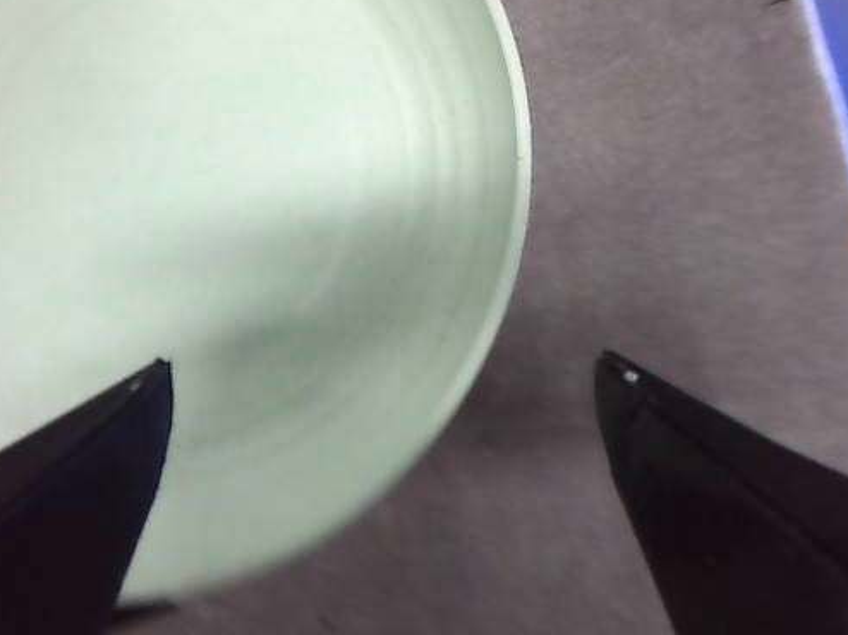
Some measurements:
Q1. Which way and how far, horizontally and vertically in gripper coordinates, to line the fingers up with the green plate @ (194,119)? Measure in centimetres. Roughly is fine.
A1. 5 centimetres left, 2 centimetres up

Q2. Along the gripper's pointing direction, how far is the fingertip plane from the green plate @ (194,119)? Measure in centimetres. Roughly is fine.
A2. 10 centimetres

